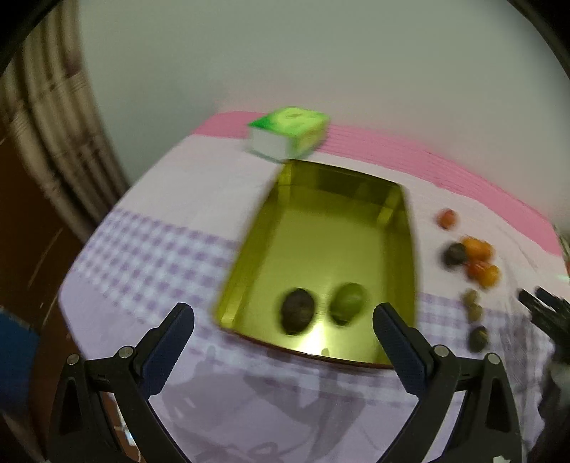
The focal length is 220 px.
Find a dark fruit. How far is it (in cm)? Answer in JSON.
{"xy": [298, 311], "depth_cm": 19.1}
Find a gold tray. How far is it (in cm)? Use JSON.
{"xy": [321, 228], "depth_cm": 28.3}
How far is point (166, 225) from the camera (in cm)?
28.3
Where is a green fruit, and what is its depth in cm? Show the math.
Location: (346, 302)
Edges: (330, 318), (363, 286)
Apparent size = √((363 - 330)² + (318 - 286)²) = 46 px
Physical size ≈ 4.5 cm
Distance from the camera = focal length × physical size / apparent size = 220 × 4.5 / 46 = 21.5 cm
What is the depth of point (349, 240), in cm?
27.3
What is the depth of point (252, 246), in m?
0.237
